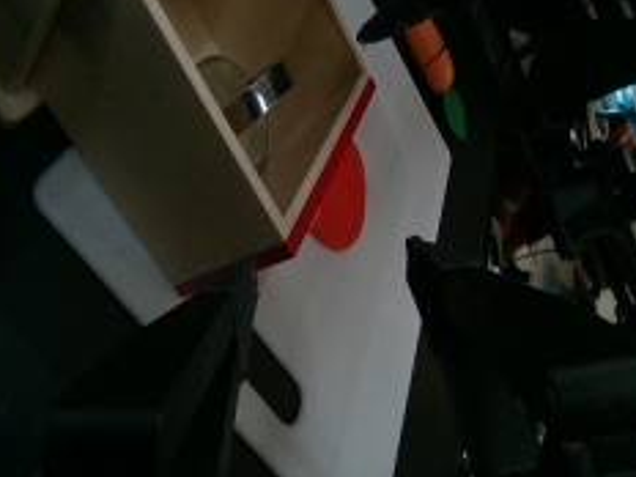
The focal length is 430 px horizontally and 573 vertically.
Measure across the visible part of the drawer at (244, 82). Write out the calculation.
Actual size ≈ 14.3 cm
Opposite edges: (92, 166), (342, 28)
Size in pixels = √((342 - 92)² + (166 - 28)²) = 286 px
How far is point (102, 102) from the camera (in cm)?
18.3
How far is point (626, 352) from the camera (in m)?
0.075
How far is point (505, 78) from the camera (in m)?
0.681
